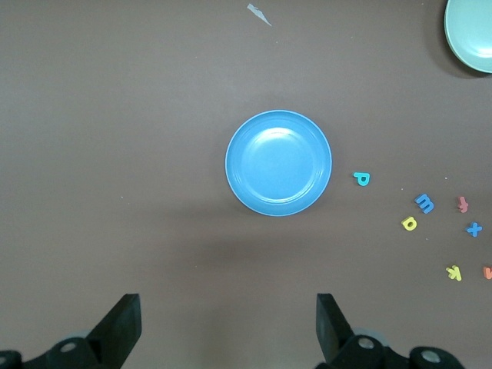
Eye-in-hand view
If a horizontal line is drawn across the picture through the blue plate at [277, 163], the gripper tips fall below it.
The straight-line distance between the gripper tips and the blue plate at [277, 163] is 0.425 metres.
